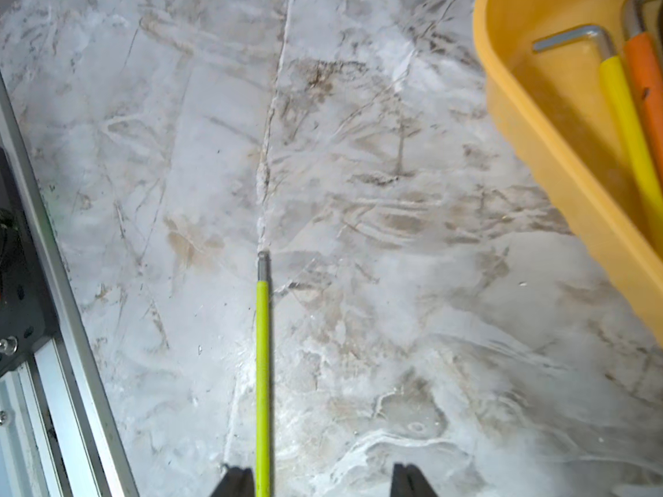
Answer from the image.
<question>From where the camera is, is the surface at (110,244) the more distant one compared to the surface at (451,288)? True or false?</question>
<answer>True</answer>
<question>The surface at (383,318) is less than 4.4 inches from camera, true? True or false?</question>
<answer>False</answer>
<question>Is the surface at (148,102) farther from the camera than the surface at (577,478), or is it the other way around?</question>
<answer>The surface at (148,102)</answer>
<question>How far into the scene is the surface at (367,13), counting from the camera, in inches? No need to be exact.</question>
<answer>11 inches</answer>
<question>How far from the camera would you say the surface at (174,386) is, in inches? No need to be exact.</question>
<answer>10 inches</answer>
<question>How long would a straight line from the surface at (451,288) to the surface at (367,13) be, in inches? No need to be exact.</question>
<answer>8 inches</answer>
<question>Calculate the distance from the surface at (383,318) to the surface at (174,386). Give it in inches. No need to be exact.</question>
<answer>6 inches</answer>
